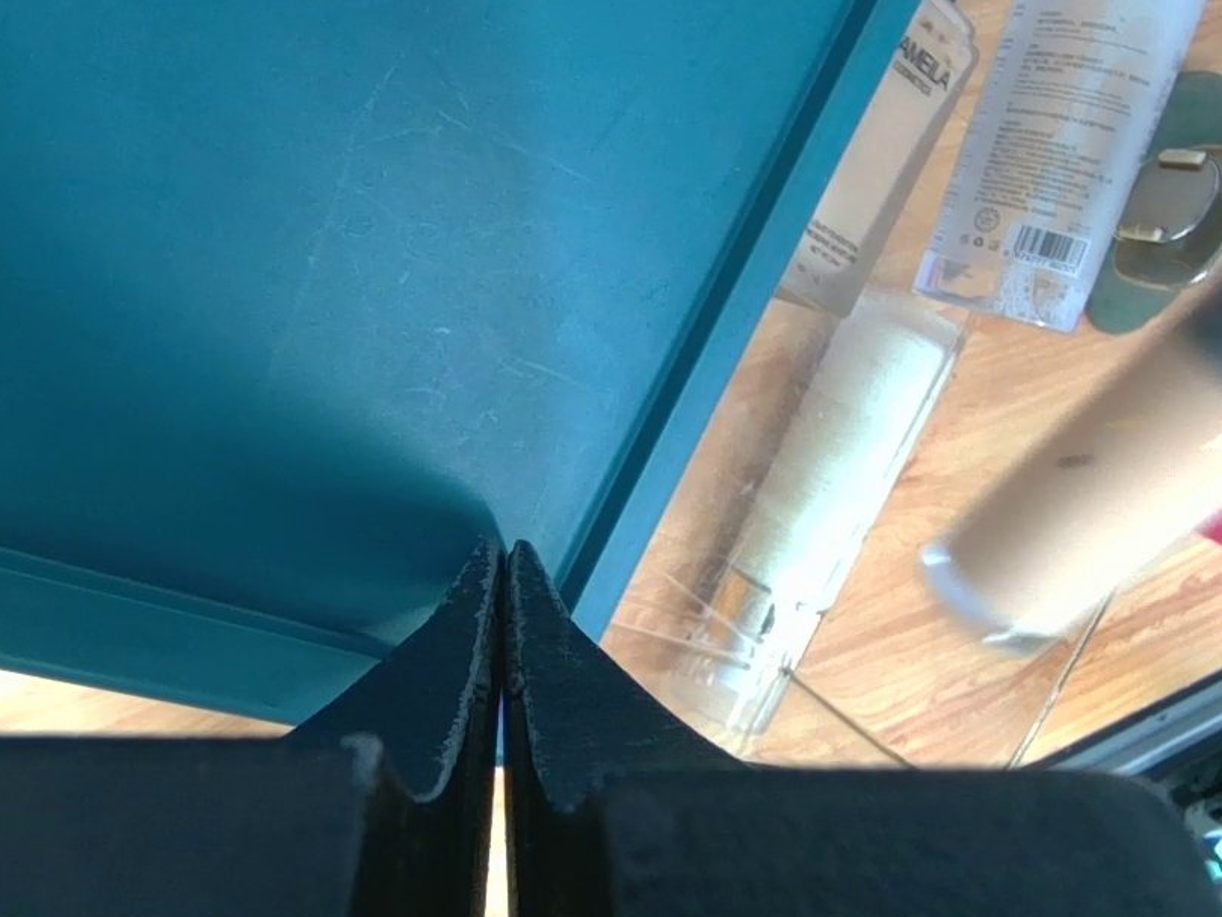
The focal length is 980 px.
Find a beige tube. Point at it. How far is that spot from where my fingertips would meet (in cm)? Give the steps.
Where the fingertips would meet: at (498, 566), depth ≈ 14.9 cm
Beige tube: at (1171, 443), depth ≈ 16.9 cm
Ahead = object depth − fingertip depth = 16.9 − 14.9 = 2.0 cm
Right of the fingertips ≈ 11.7 cm
Down from the fingertips ≈ -1.9 cm
Distance = √(ahead² + right² + down²) = √(2.0² + 11.7² + (-1.9)²) = 12.0 cm
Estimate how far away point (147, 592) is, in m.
0.128
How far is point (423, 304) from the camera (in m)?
0.130
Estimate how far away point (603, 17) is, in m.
0.127
